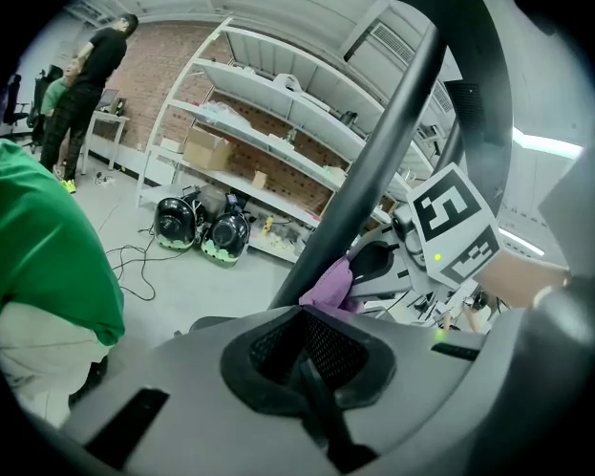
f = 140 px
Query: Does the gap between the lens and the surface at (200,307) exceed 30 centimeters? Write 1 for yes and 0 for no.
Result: 1
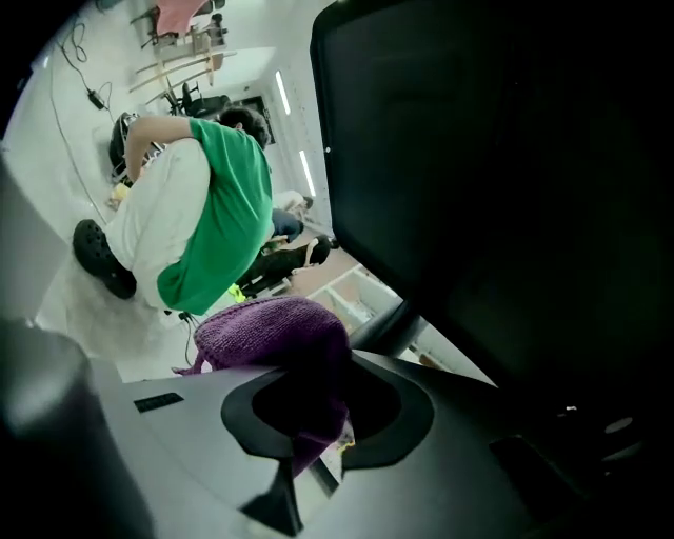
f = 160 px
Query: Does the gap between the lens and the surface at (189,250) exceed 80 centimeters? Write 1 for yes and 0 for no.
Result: 0
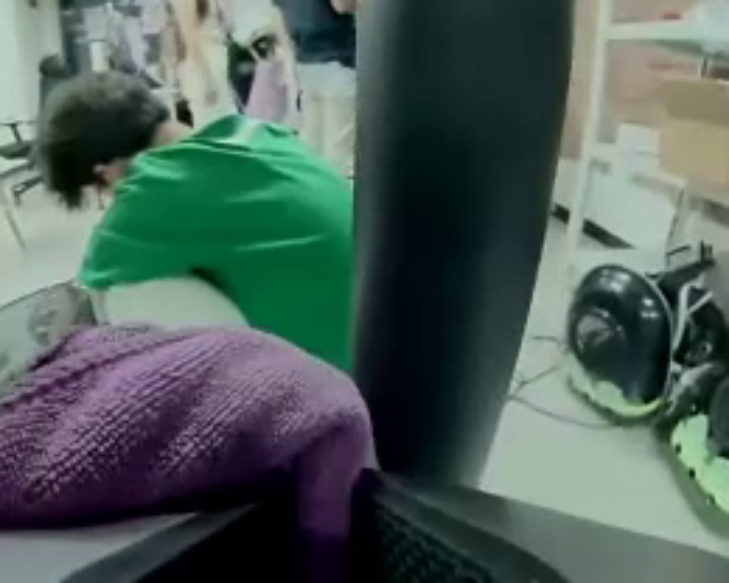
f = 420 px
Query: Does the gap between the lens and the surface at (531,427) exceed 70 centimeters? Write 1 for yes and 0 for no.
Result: 1
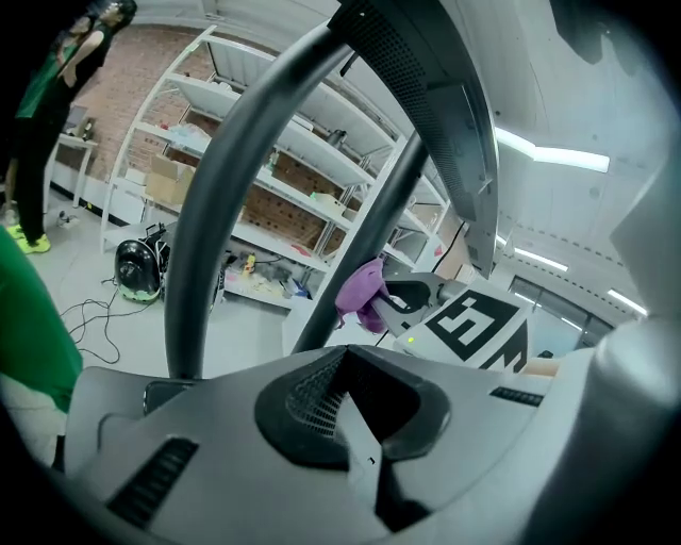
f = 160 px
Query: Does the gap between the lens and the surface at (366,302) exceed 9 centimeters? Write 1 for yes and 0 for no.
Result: 1
